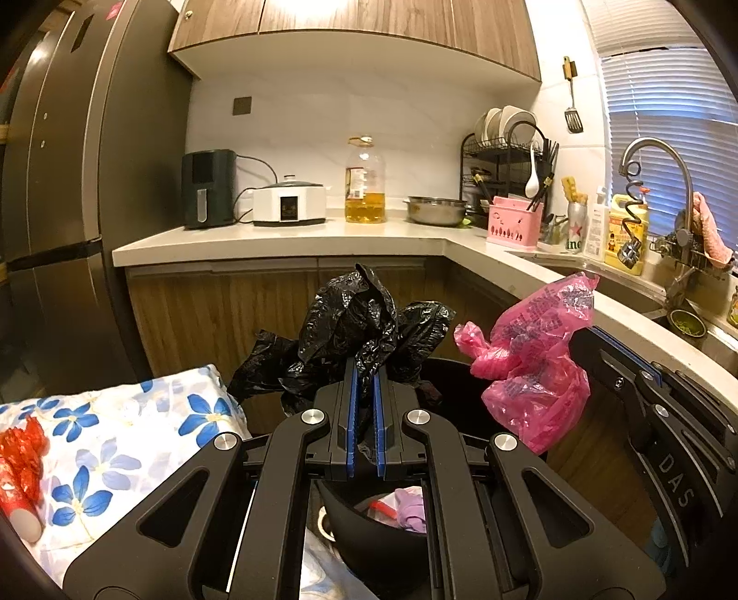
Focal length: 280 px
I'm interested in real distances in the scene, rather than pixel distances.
Point [519, 241] lies at a distance from point [314, 455] of about 76.2 cm.
The range from the camera to point [519, 241] is 66.9 cm.
From the viewpoint of this photo, point [557, 347] is 11.7 cm away.
For point [566, 337] versus point [245, 454], the deeper object is point [566, 337].
Point [453, 247] has a depth from the camera of 67.7 cm.
Along the camera's viewing axis, point [314, 455] is 6.6 cm out.
